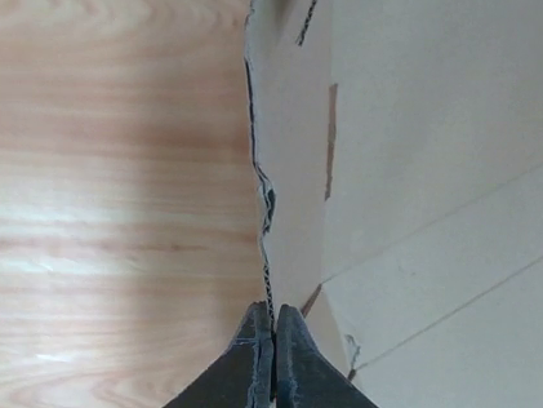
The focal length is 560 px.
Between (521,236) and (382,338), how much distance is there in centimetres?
11.6

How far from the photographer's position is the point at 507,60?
29.6 centimetres

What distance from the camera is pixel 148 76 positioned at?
0.31m

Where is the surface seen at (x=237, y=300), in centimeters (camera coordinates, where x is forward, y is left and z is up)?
(32.6, 2.0, -5.7)

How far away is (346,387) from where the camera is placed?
8.9cm

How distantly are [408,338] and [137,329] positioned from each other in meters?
0.16

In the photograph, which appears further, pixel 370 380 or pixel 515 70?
pixel 370 380

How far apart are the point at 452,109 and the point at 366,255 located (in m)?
0.09

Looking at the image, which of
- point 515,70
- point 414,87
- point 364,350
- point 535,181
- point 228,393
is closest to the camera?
point 228,393

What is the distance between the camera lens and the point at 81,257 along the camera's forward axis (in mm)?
302

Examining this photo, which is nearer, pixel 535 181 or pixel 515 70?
pixel 515 70

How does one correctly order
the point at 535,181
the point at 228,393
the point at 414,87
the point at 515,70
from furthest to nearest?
the point at 535,181 → the point at 515,70 → the point at 414,87 → the point at 228,393

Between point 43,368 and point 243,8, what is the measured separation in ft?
0.74

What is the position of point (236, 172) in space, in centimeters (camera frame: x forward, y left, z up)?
(32.3, 2.0, 1.7)

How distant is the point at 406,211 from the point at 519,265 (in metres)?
0.10

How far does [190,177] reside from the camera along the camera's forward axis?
31.6 cm

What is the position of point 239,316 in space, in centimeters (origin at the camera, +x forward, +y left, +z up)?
(32.7, 1.9, -6.7)

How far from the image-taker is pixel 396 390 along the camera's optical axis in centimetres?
34.1

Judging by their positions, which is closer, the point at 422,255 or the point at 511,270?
the point at 422,255

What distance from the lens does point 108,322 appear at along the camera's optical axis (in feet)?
1.01

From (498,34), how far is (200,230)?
18.6cm

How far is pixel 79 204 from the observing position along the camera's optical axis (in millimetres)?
301

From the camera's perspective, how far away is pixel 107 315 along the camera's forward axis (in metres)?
0.31
